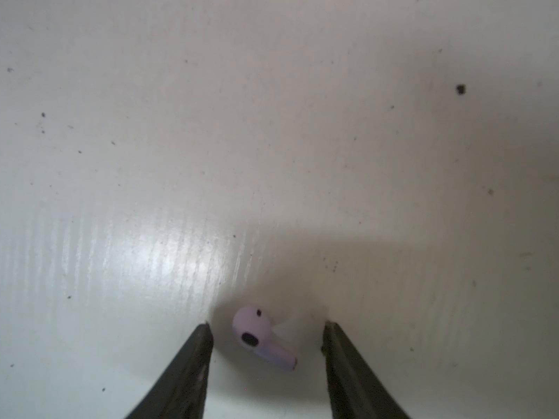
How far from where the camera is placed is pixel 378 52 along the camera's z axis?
3.40 inches

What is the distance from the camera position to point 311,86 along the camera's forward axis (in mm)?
87

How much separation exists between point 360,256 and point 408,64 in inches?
2.73

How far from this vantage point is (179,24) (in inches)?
3.27

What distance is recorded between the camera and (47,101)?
3.36 inches

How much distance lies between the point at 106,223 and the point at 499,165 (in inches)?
6.05

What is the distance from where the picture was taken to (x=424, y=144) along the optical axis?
9.1 centimetres

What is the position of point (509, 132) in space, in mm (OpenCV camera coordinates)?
(84, -27, 90)

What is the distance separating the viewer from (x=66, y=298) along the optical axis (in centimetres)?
9.6

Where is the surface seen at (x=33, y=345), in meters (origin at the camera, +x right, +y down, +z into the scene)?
(-0.108, 0.056, 0.098)

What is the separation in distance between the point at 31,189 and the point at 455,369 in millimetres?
186

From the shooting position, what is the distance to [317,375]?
0.338 feet

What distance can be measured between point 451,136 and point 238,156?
7.9cm

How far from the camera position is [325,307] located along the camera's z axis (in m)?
0.099
